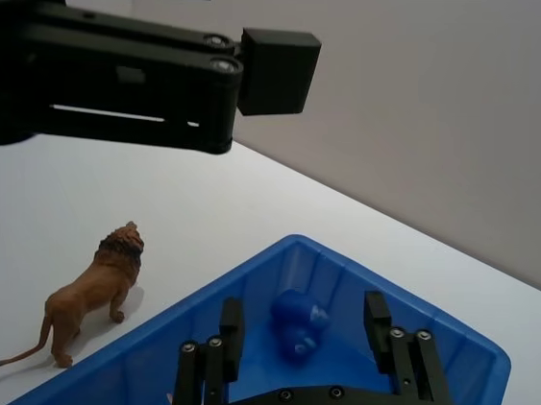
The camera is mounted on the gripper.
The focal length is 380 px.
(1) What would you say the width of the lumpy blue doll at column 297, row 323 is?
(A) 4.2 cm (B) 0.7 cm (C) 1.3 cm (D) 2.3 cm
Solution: (A) 4.2 cm
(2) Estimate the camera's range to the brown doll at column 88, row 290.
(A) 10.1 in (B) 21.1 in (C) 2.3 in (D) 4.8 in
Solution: (A) 10.1 in
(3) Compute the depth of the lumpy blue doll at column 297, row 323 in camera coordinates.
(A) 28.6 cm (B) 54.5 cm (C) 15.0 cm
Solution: (A) 28.6 cm
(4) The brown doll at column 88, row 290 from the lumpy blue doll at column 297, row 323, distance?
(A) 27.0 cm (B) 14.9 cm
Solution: (B) 14.9 cm
